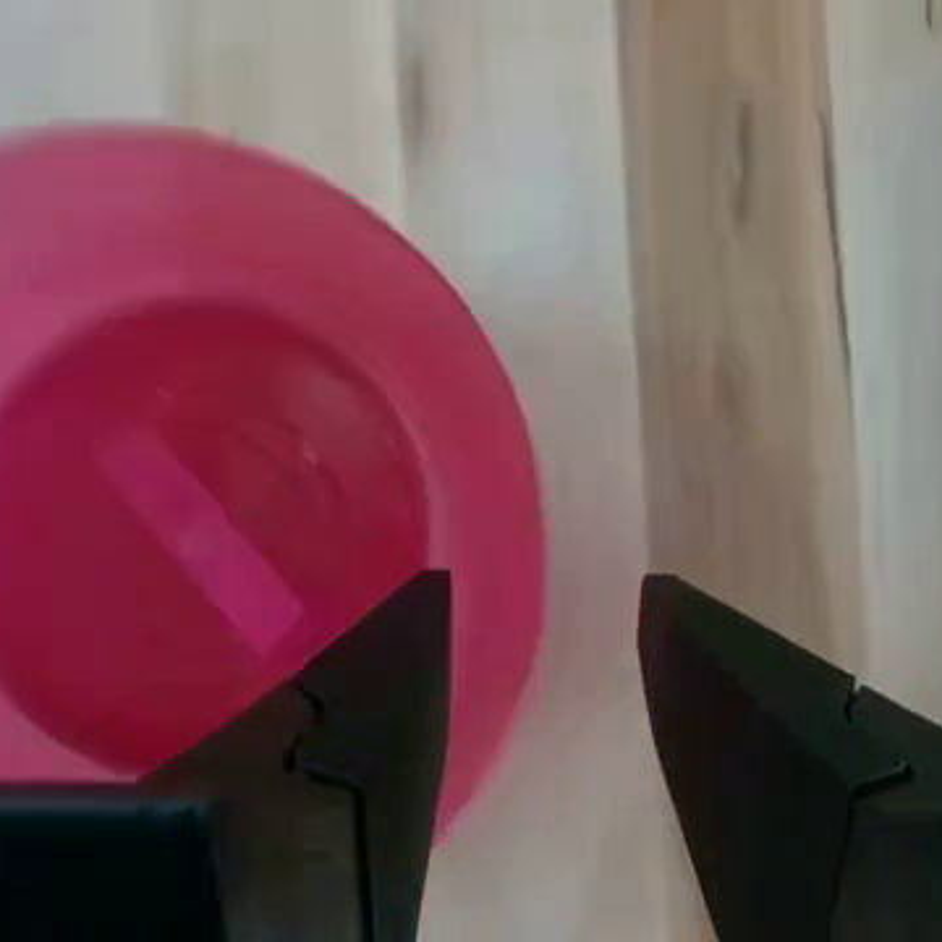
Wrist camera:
sideways and up-down fingertip shift to the pink bowl at [108, 419]: Left 8cm, up 1cm.
TCP approach distance the pink bowl at [108, 419]: 5cm.
